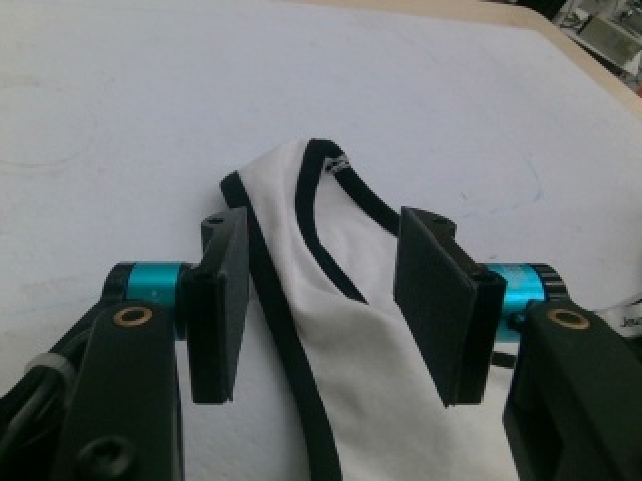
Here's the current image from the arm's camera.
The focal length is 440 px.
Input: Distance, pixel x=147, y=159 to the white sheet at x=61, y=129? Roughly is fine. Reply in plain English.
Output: Roughly 4 centimetres.
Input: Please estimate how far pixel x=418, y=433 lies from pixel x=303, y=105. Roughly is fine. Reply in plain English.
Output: It comes to 17 centimetres.
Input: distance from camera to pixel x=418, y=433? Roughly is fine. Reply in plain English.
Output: The depth is 15 centimetres.
